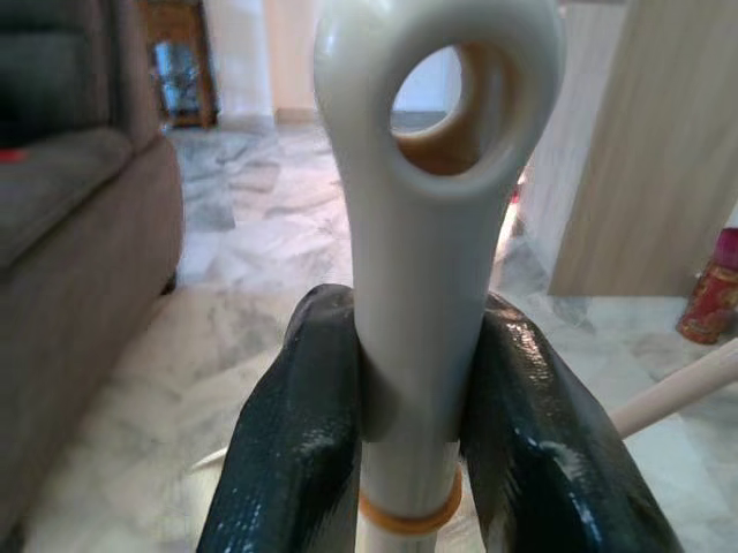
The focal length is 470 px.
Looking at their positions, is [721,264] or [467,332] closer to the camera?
[467,332]

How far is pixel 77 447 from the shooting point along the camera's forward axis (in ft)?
3.009

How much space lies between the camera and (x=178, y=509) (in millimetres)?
830

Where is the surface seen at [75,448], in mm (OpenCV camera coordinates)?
(-592, 339, 917)

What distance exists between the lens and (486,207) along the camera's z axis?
2.39 inches

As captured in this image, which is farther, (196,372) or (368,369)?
(196,372)

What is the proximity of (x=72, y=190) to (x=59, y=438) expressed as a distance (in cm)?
42.9

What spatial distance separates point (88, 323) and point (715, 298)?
1.406m

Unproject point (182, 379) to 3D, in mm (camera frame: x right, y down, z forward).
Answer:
(-446, 237, 1076)

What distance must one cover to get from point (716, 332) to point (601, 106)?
656 millimetres

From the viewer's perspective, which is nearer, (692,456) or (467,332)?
(467,332)

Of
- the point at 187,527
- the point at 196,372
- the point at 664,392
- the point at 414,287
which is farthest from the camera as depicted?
the point at 196,372

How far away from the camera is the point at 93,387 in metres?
0.880

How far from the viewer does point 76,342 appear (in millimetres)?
822

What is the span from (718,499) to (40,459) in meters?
1.194

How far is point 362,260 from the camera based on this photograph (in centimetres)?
6.7

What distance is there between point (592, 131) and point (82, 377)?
123.2 centimetres

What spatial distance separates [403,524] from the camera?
0.097 m

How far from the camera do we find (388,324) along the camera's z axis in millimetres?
68

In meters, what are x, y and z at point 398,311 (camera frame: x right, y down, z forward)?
(0.003, 0.005, 0.066)

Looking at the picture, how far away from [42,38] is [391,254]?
3.510 feet

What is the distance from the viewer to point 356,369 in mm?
70

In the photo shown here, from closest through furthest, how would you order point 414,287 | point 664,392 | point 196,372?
point 414,287 < point 664,392 < point 196,372
